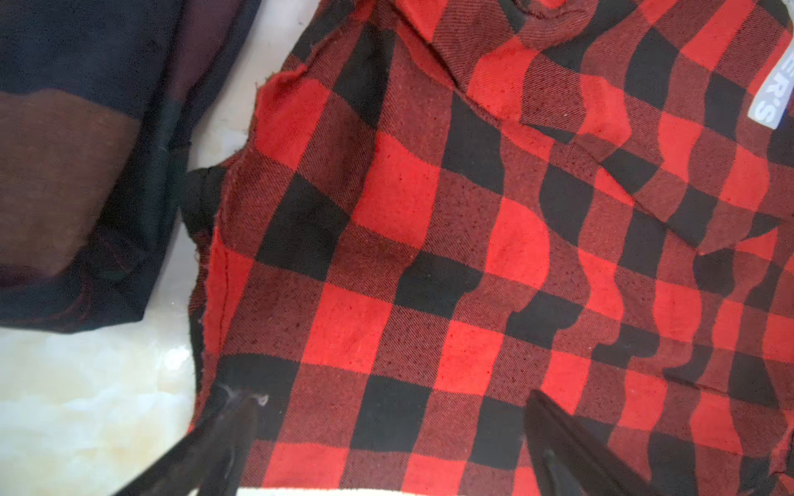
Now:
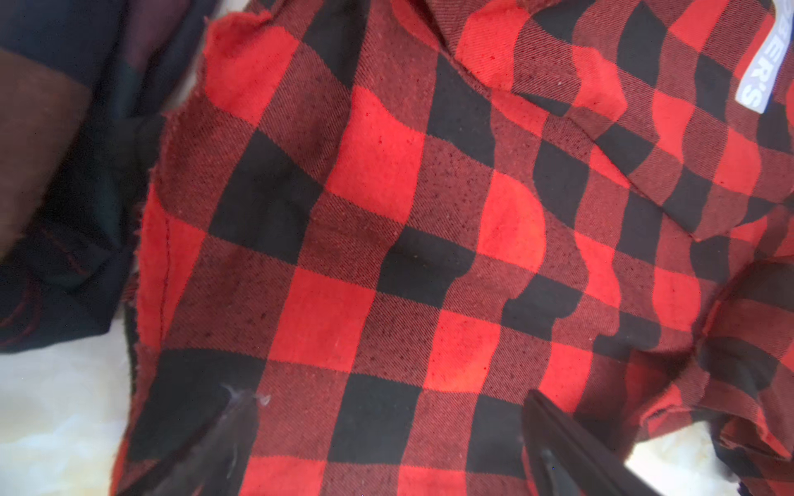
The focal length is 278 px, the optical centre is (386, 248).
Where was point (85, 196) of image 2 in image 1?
[131, 206]
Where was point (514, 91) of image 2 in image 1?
[522, 122]
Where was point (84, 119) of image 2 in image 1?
[134, 144]
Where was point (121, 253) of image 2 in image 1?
[156, 254]
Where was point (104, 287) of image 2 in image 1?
[141, 281]
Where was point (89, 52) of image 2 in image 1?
[141, 92]
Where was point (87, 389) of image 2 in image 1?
[123, 366]
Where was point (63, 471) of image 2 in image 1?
[101, 433]
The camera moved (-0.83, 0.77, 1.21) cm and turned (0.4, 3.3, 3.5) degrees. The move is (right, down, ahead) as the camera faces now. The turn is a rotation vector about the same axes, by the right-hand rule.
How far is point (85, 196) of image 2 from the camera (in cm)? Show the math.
Match in image 1: (131, 206)
Lens distortion: small
Without the rotation = (131, 206) rotated by (-0.4, -3.3, -3.5) degrees = (98, 223)
Parallax in y = 223 - 196 = 27 px
Pixels from centre = 223 - 248 = -25 px
Depth = (focal length * move down - pixels from centre * move ahead) / parallax = (278 * 0.77 - (-25) * 1.21) / 27 = (214.06 - (-30.25)) / 27 = 244.31 / 27 = 9.0 cm
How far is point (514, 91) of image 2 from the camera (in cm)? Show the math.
Match in image 1: (522, 122)
Lens distortion: small, but non-square pixels can throw off triangulation
Depth by eye ~ 14.9 cm
